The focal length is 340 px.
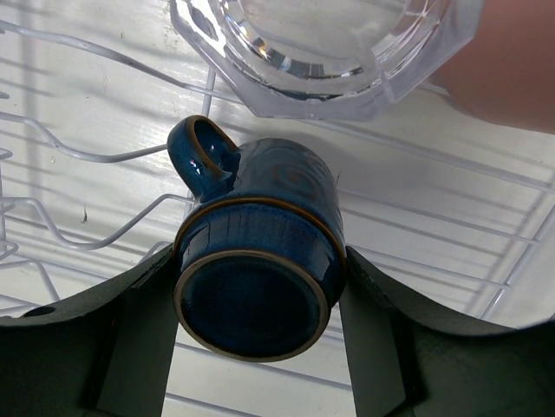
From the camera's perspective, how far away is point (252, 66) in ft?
0.25

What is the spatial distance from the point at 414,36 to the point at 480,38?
2.60 inches

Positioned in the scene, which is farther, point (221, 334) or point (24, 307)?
point (24, 307)

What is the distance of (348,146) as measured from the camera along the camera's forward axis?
0.628 ft

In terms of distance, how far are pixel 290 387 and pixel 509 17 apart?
27.8 cm

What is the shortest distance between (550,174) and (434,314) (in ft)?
0.56

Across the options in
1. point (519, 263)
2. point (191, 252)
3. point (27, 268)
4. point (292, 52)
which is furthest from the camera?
point (27, 268)

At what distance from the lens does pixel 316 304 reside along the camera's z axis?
0.11 m

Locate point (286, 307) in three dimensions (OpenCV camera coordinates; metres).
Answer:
(0.003, 0.031, 0.109)

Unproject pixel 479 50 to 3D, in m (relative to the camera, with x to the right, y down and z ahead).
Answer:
(0.072, -0.057, 0.120)

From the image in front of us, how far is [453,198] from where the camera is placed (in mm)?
199

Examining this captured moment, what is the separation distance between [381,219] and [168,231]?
13.8cm

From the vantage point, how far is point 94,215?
0.736ft

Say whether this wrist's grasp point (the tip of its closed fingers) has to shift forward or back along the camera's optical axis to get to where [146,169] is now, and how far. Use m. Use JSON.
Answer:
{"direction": "forward", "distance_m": 0.058}

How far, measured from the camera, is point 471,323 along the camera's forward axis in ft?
0.22

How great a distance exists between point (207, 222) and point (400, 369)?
0.230 ft

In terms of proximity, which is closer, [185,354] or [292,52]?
[292,52]

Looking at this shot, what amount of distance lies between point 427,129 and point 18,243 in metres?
0.28

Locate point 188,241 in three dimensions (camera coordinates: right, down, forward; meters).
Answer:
(-0.029, 0.010, 0.113)

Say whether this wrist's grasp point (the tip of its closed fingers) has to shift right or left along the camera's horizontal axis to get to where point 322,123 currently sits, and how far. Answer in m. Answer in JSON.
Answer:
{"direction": "right", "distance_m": 0.031}

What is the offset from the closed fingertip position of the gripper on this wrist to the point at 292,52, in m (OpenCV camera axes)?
(0.014, -0.099, 0.024)

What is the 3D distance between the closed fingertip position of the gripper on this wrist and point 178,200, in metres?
0.09

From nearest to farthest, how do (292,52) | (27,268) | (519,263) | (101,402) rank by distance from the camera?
(101,402) → (292,52) → (519,263) → (27,268)

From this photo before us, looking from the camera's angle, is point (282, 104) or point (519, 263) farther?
point (519, 263)

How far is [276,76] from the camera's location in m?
0.08

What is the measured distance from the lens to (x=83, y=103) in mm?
193

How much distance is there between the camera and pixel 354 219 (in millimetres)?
210
